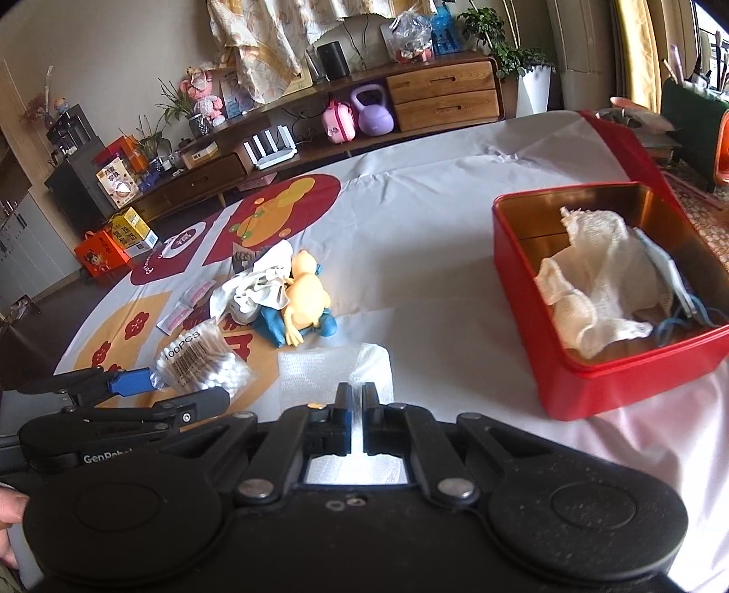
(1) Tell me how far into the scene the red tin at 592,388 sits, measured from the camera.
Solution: 0.5 ft
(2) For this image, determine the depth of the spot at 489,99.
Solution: 4.2 ft
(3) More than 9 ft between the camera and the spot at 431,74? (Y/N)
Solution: N
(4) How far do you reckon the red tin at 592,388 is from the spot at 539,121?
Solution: 1.5 ft
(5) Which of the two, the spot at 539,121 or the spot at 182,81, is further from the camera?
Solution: the spot at 182,81
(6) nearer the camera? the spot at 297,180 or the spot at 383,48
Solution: the spot at 297,180
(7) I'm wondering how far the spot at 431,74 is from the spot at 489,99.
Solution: 1.0 ft
